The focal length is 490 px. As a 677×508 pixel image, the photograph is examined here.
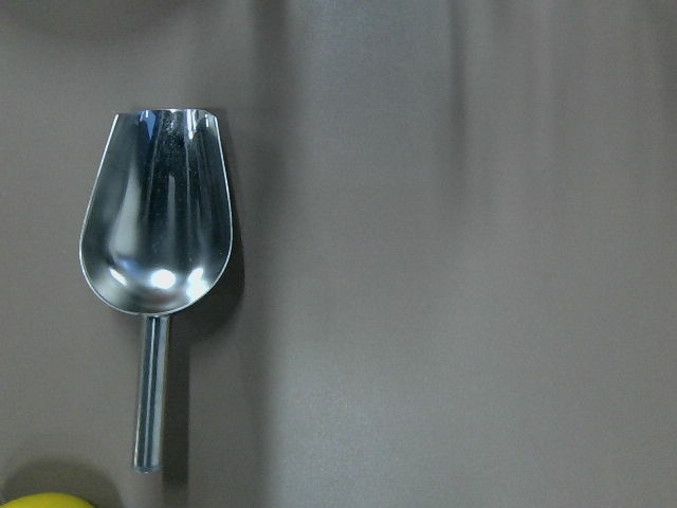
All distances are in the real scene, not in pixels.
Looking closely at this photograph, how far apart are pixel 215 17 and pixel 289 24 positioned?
0.054 meters

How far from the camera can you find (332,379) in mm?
353

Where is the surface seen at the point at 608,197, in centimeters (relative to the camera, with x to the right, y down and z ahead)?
(19.3, -3.9, 35.0)

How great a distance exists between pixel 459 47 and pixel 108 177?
0.849 ft

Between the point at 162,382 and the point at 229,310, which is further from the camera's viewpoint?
the point at 229,310

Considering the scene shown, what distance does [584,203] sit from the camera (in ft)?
1.149

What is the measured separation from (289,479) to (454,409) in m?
0.130

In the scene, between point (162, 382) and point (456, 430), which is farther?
point (456, 430)

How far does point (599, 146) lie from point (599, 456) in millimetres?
223

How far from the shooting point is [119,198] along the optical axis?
1.058 feet

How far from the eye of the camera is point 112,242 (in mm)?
317

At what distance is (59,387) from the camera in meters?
0.354

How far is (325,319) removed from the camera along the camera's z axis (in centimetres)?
35.3

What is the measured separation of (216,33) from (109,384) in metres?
0.265

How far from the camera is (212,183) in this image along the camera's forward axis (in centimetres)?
33.4

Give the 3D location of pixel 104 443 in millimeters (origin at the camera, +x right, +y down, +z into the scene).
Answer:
(-171, 139, 353)

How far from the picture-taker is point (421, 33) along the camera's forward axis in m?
0.350

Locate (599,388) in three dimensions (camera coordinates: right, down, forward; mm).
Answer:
(186, 98, 351)

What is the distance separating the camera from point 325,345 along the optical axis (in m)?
0.353

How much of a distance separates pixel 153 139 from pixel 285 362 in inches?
7.14

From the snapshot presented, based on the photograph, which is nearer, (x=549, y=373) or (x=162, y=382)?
(x=162, y=382)
